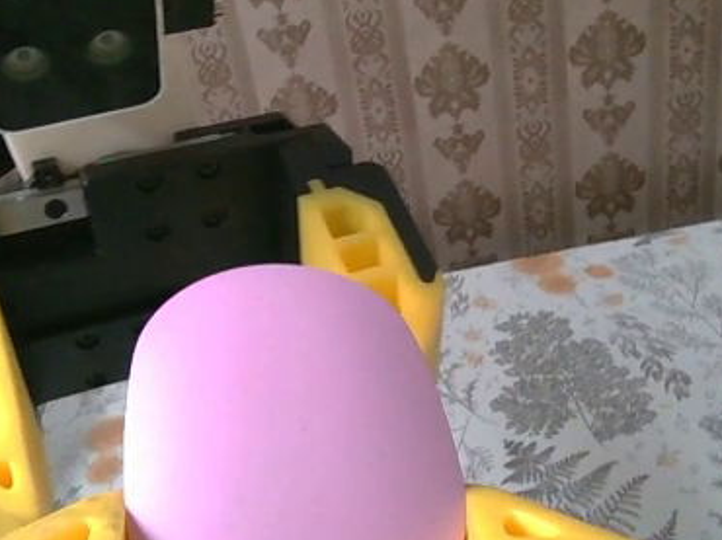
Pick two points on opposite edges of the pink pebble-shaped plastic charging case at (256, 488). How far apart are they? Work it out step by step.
True span ≈ 3.9 cm
Endpoints: (125, 488), (463, 488)
Span in pixels = 463 - 125 = 338 px
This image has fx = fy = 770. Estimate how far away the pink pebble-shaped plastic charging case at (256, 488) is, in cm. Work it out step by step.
Depth = focal length * true span / span in pixels = 770 * 3.9 / 338 = 8.9 cm
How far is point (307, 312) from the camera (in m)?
0.10
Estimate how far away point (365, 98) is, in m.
0.71
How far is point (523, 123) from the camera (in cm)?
72.3
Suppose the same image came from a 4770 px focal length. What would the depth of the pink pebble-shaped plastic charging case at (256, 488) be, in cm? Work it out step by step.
Depth = focal length * true span / span in pixels = 4770 * 3.9 / 338 = 55.0 cm
